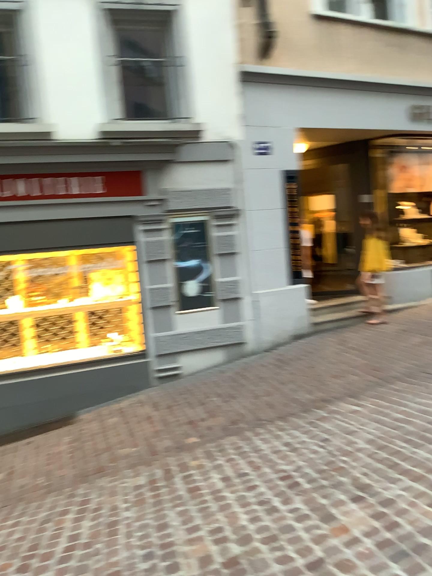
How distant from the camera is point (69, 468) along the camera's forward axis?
386cm

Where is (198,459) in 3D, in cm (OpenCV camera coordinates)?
(-12, 130, 351)

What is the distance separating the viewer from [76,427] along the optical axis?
4457 millimetres

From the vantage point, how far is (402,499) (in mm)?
2535

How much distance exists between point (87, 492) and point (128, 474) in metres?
0.30

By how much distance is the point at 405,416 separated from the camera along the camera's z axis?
346 centimetres

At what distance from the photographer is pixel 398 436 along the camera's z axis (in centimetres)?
320

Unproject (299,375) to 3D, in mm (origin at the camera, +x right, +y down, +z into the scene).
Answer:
(837, 934, 4762)

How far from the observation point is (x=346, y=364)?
16.1ft

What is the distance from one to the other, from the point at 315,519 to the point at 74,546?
1.37m

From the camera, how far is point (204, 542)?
2.51 meters

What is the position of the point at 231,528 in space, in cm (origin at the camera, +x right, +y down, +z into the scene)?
(9, 132, 256)

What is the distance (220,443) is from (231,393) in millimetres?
924

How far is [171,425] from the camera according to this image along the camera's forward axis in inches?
165

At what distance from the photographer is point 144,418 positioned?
4.37m
